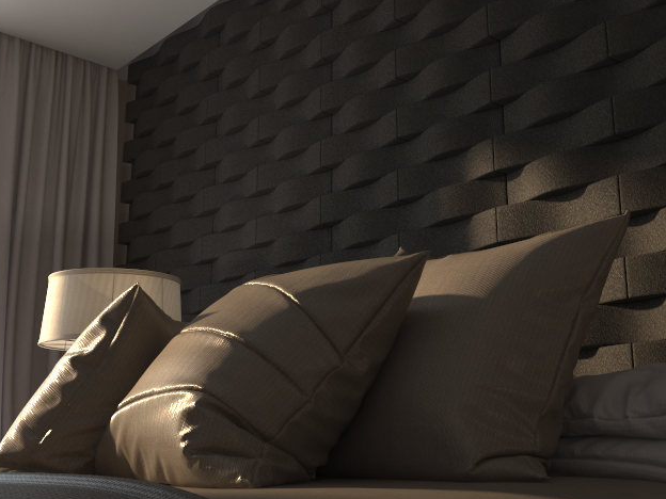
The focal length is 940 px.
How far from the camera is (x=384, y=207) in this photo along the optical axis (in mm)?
2929

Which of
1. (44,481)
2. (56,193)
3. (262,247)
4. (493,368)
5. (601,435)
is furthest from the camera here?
(56,193)

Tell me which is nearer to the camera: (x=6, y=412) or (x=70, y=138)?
(x=6, y=412)

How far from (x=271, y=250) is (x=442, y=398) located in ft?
6.35

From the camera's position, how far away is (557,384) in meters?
1.60

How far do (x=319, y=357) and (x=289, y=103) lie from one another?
1.98 meters

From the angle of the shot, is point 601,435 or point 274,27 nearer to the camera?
point 601,435

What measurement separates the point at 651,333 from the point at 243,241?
1.83 m

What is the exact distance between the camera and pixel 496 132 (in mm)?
2593

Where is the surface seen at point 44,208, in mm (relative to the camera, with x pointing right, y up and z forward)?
(-1316, 192, 4389)

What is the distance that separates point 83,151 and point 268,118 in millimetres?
1359

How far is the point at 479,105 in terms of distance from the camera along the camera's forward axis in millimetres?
2610

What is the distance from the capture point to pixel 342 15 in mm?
3240

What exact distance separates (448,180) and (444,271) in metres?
1.00

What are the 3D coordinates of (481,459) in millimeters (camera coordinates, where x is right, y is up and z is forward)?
(235, -330, 1489)

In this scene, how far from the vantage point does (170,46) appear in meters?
4.28

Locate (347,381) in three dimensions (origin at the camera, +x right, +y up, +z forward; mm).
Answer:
(26, -225, 1628)

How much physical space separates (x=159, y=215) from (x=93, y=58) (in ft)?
3.20

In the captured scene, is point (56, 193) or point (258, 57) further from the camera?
point (56, 193)

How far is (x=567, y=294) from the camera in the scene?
1.64 m

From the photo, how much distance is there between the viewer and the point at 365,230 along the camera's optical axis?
2.95 meters

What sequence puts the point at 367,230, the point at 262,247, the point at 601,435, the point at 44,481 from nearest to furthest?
1. the point at 44,481
2. the point at 601,435
3. the point at 367,230
4. the point at 262,247

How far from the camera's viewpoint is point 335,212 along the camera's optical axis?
3.11 meters
